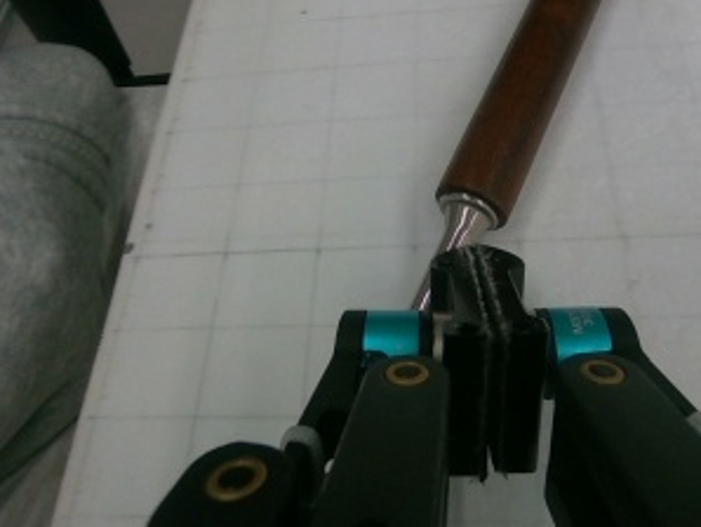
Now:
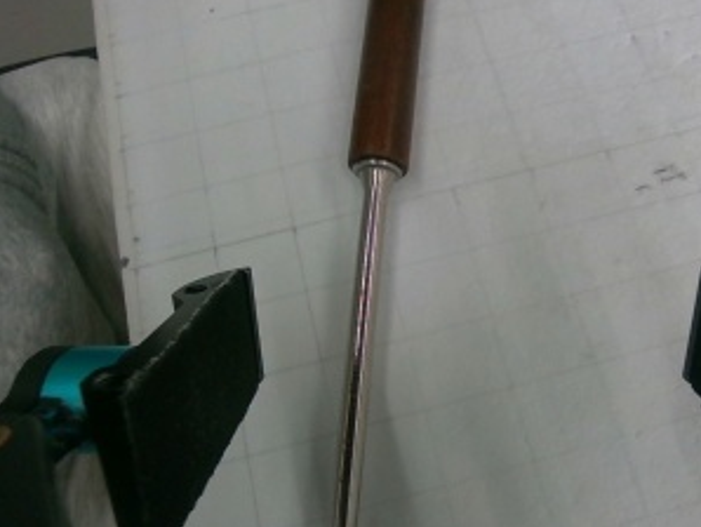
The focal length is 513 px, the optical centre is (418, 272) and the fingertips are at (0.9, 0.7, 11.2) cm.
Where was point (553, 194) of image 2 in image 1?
[651, 274]
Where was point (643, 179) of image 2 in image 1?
out of view
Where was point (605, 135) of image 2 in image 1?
out of view
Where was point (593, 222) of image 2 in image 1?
[700, 321]
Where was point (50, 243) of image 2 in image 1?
[67, 242]
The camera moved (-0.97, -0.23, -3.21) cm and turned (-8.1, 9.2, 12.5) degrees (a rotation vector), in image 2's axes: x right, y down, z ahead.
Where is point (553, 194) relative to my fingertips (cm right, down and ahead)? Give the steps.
Match in image 1: (651, 274)
Lens distortion: small
Corrected for the turn = (651, 274) rotated by (8.1, -9.2, -12.5) degrees = (548, 163)
Disparity in y = 163 - 194 = -31 px
Pixels from centre = 163 - 272 = -109 px
Depth = (focal length · move down - pixels from centre · move ahead) / disparity = (513 · (-0.23) - (-109) · (-3.21)) / (-31) = (-117.99 - 349.89) / (-31) = -467.88 / (-31) = 15.1 cm
Right of the camera = (x - centre x) · depth / focal length = (553 - 418) · 15.1 / 513 = 4.0 cm
Down from the camera = (y - centre y) · depth / focal length = (194 - 272) · 15.1 / 513 = -2.3 cm
From the fingertips = (right, down, depth) - fingertips = (4.0, -2.3, 15.1) - (0.9, 0.7, 11.2) = (3.1, -3.0, 3.9) cm
Between the fingers? no
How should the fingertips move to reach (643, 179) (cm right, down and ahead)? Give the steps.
Match in image 1: out of view, so can't triangulate
Estimated depth ≈ 15.1 cm
Right of the camera = (x - centre x) · depth / focal length = (643 - 418) · 15.1 / 513 = 6.6 cm
Down from the camera = (y - centre y) · depth / focal length = (179 - 272) · 15.1 / 513 = -2.7 cm
From the fingertips = (right, down, depth) - fingertips = (6.6, -2.7, 15.1) - (0.9, 0.7, 11.2) = (5.7, -3.4, 3.9) cm
Between the fingers? no
